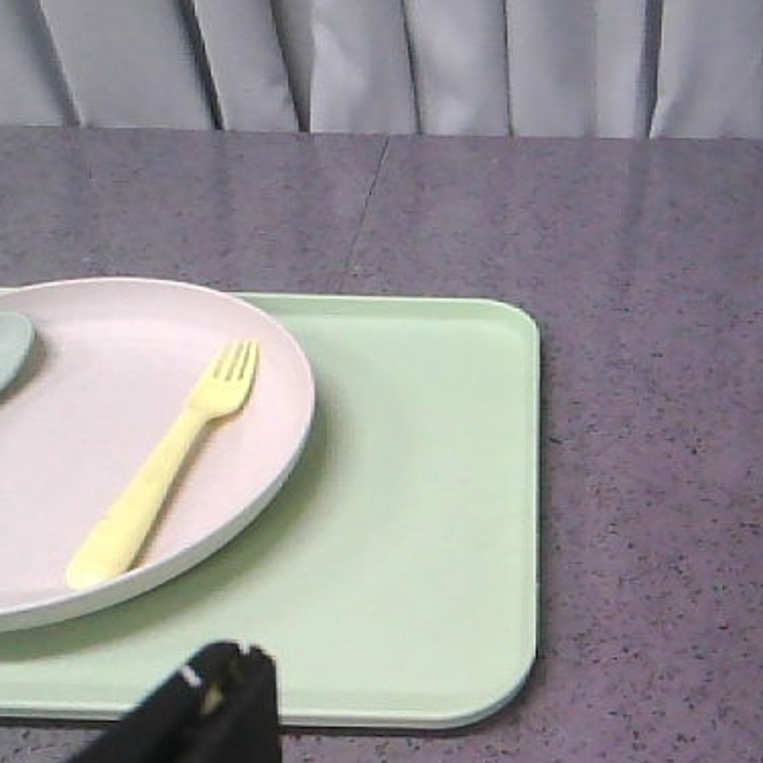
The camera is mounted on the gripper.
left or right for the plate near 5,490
From what I can see, left.
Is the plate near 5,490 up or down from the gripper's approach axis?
You'd move down.
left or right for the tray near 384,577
From what I can see, left.
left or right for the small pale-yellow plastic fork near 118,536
From what I can see, left.
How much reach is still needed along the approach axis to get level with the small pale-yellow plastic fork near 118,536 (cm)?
I'd say 25.8 cm.
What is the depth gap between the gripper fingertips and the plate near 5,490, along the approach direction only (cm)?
It's 29.0 cm.
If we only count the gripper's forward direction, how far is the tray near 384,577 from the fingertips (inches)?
Approximately 9.7 in.
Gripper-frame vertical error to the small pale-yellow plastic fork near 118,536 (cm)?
Go 10.8 cm down.
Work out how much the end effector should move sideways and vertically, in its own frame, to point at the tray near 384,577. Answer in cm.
Go 4.9 cm left and 11.9 cm down.
